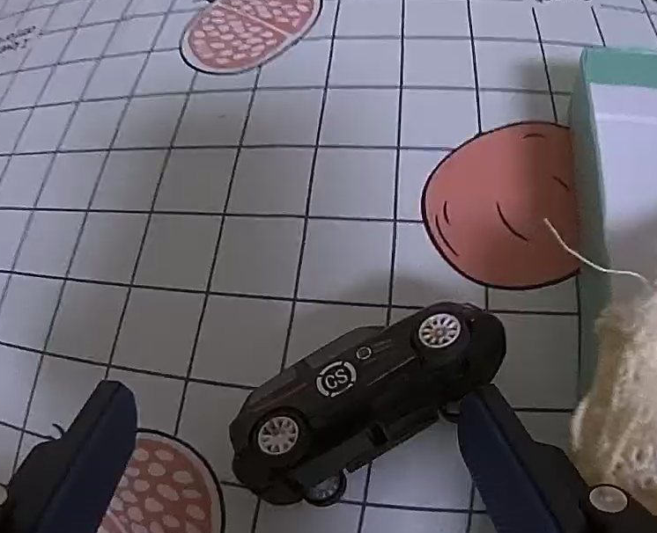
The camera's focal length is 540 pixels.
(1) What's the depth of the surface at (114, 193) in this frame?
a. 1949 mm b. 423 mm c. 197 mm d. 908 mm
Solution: c
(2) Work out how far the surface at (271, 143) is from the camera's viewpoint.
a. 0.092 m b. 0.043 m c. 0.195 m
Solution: c
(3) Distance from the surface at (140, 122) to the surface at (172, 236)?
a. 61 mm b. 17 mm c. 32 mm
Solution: a
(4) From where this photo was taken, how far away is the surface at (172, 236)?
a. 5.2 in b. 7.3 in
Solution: b
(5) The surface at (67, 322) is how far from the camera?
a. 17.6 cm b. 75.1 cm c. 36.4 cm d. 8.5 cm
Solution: a
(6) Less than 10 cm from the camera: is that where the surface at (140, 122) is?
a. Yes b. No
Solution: b
